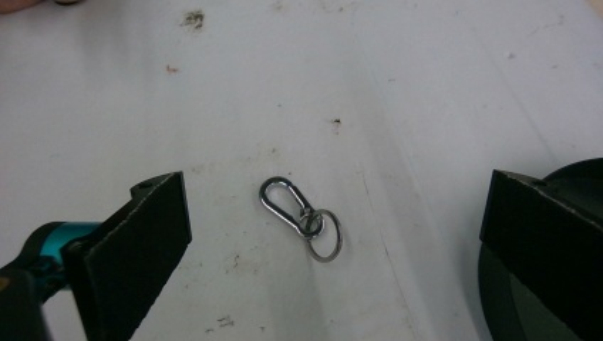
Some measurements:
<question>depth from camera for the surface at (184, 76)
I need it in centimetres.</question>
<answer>About 24 cm.</answer>
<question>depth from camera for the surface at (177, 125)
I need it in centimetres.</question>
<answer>About 22 cm.</answer>
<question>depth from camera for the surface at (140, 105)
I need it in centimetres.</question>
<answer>About 23 cm.</answer>
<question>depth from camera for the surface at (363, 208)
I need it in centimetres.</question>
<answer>About 19 cm.</answer>
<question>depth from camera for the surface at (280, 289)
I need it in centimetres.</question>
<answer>About 18 cm.</answer>
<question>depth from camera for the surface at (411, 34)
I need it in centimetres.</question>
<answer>About 25 cm.</answer>
